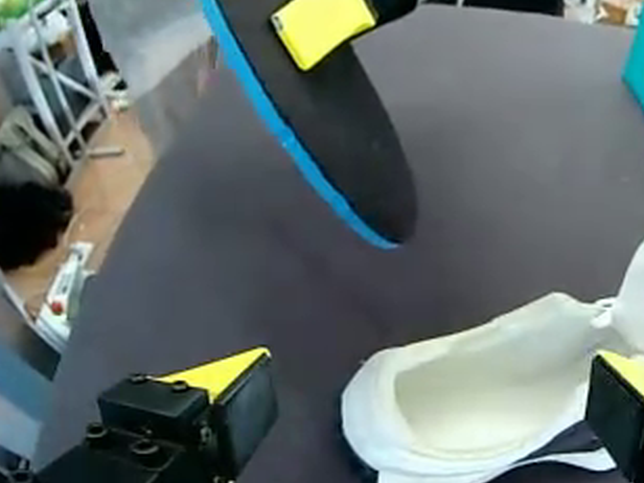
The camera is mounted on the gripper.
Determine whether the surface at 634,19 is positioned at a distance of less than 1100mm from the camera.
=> no
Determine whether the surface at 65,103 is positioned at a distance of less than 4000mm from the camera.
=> yes
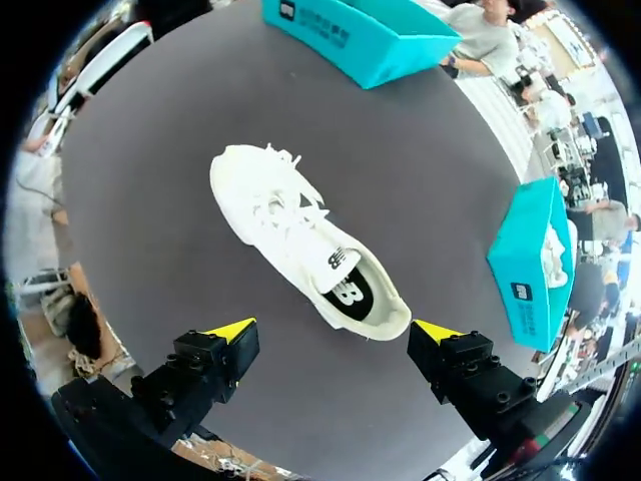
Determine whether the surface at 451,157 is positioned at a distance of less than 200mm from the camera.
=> no
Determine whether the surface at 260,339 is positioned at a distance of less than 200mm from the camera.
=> no
